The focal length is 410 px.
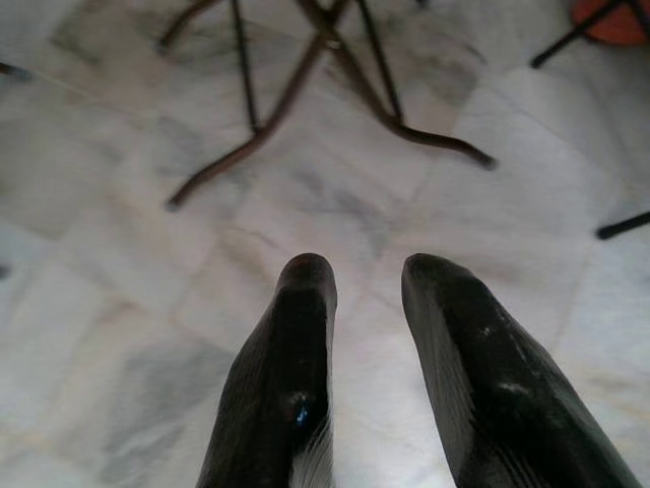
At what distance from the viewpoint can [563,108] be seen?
835 millimetres

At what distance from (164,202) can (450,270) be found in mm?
772

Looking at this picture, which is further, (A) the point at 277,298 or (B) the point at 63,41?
(B) the point at 63,41

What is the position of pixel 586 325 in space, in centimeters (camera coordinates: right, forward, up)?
(42.7, 66.6, -13.5)

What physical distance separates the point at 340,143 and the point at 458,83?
11.14 inches

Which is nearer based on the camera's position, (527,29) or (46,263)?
(46,263)

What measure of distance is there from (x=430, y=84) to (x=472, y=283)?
85.9cm

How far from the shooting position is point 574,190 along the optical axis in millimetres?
797

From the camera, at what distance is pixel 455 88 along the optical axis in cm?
84.1

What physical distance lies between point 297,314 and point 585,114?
975 mm

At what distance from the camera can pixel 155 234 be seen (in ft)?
2.49

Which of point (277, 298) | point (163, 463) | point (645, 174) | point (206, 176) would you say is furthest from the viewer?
point (645, 174)

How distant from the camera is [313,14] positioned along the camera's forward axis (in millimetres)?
415

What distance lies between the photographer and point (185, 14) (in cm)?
87.1

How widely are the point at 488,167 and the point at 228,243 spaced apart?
1.700ft

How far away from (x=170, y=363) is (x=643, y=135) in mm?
990

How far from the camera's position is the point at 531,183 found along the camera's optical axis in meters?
0.80

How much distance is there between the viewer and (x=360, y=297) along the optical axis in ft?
2.21

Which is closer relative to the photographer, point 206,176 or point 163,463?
point 163,463

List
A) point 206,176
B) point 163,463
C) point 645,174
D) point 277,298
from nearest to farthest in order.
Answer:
point 277,298
point 163,463
point 206,176
point 645,174

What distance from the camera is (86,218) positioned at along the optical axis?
776mm

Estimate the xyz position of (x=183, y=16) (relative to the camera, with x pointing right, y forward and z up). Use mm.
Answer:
(-305, 874, 486)

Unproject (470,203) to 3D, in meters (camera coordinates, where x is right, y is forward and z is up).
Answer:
(0.275, 0.774, 0.074)
